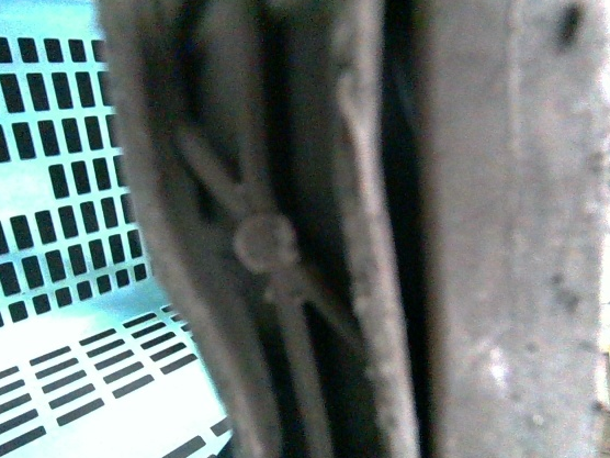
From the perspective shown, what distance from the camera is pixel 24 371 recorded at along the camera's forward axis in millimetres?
250

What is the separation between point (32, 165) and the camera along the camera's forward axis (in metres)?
0.252

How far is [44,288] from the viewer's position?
266 mm

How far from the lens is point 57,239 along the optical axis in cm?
26.8

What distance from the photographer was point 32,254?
26.0 centimetres

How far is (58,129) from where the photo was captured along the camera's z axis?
0.847 feet

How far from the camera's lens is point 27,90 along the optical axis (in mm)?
243

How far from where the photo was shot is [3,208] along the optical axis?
24.6 centimetres

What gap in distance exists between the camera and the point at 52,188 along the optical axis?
10.29 inches
